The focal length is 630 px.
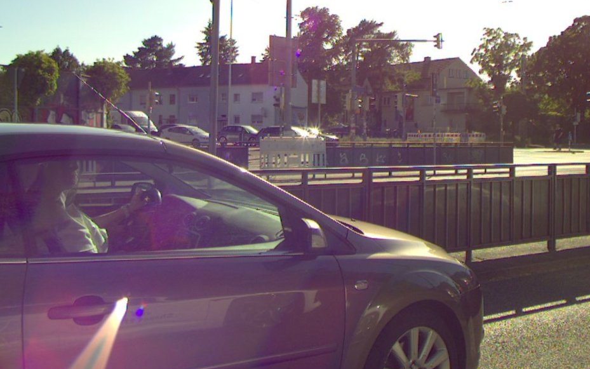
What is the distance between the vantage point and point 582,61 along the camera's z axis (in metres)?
67.6

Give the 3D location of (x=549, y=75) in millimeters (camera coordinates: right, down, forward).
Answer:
(27733, -11650, 70272)

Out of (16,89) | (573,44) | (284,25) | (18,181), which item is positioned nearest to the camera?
(18,181)

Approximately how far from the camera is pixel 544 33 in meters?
70.6

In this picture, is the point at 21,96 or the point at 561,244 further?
the point at 21,96

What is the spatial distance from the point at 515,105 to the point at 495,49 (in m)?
14.5

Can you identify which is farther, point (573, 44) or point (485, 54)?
point (485, 54)

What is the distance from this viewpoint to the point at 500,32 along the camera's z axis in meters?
76.0

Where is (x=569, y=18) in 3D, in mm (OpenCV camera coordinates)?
(30162, -17855, 70237)

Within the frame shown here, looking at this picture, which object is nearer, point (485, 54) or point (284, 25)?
point (284, 25)

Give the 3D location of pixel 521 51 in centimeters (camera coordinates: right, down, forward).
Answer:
(2402, -1378, 6787)

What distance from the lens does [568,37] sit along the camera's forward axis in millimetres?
68566

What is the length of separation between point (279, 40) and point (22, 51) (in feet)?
49.8

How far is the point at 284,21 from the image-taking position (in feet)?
112

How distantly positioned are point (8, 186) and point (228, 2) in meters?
51.8

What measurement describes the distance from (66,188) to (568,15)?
76.0 metres

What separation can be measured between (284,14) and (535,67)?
153 ft

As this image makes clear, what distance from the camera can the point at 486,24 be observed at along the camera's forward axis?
7557cm

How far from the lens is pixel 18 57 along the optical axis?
2299 cm

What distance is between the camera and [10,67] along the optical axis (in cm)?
2000

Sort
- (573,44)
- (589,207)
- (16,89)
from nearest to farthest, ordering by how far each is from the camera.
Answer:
(589,207)
(16,89)
(573,44)

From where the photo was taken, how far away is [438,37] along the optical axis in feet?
122

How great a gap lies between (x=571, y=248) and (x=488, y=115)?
74.1 meters
